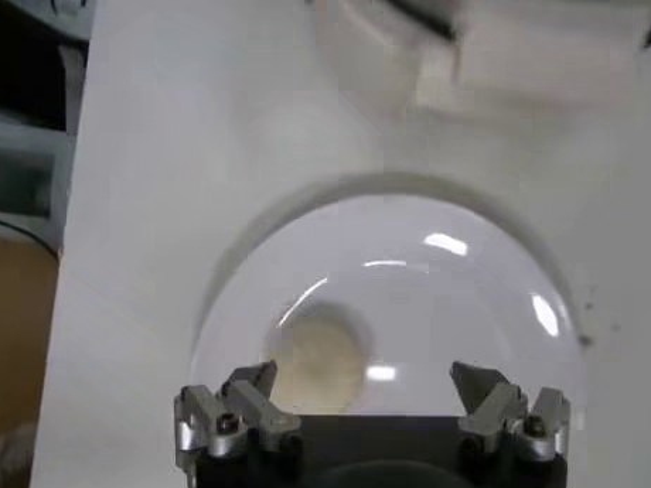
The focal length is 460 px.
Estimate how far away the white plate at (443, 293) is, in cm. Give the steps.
True span ≈ 27.5 cm
Opposite edges: (218, 295), (567, 315)
Span in the image = √((567 - 218)² + (315 - 295)²) = 350 px
Distance from the camera = focal length × true span / span in the image = 460 × 27.5 / 350 = 36.1 cm
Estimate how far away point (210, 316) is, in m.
0.35
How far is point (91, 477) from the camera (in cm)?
36.1
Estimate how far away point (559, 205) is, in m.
0.38
